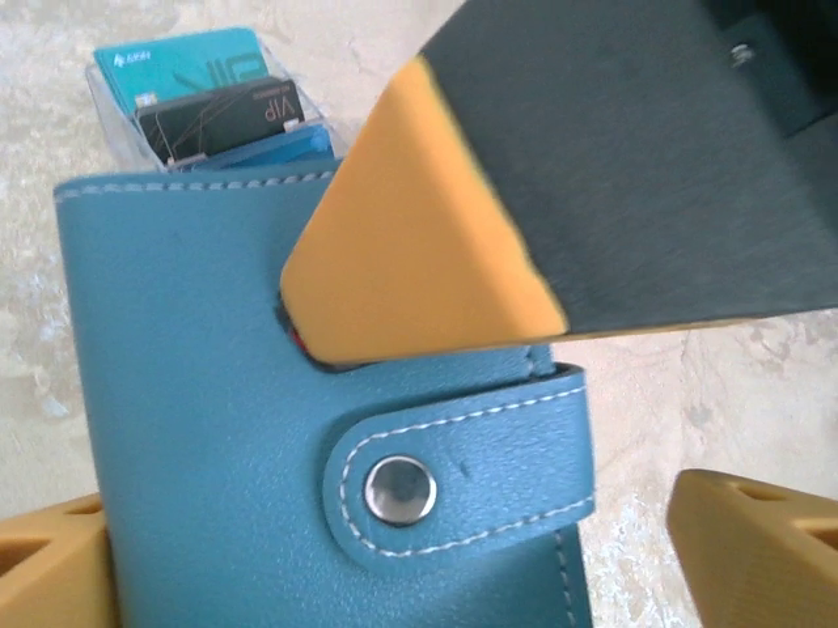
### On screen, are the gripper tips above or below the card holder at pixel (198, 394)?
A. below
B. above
A

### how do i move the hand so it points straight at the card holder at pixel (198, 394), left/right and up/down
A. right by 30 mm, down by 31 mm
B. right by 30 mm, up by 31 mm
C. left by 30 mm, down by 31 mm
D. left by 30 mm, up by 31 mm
D

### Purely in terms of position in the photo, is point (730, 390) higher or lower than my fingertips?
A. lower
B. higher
B

